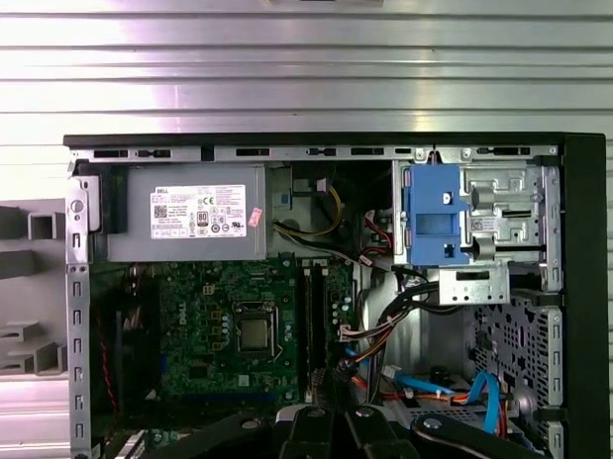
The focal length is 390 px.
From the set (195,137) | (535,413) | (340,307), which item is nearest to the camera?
(195,137)

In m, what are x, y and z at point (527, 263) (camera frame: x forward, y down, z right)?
(0.335, 0.029, 0.190)

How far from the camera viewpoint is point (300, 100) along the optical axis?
0.485 m

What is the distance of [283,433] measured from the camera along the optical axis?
102mm

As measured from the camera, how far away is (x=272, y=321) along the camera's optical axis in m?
0.459

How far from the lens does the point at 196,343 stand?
460mm

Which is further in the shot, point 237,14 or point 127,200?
point 237,14

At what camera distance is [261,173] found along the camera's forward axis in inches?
12.72

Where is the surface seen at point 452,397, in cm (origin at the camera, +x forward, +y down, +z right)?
(39.8, 17.3, 14.9)

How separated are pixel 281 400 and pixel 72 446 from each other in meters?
0.225

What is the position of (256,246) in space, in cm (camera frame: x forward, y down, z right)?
(32.3, 1.4, -4.1)

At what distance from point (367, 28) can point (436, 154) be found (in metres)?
0.255

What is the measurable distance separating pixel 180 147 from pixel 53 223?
0.221 meters

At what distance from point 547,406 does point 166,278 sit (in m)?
0.403

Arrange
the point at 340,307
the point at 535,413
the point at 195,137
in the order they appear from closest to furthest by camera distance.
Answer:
the point at 195,137 → the point at 535,413 → the point at 340,307

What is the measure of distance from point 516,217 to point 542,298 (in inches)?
2.78

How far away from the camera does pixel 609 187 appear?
1.618 ft

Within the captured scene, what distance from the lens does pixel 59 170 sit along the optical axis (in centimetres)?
47.4

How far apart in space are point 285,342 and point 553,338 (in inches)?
10.75

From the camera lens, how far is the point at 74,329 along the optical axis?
0.994 feet

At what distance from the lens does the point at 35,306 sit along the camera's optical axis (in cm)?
46.4

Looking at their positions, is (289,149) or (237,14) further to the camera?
(237,14)

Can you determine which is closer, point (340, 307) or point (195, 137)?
point (195, 137)
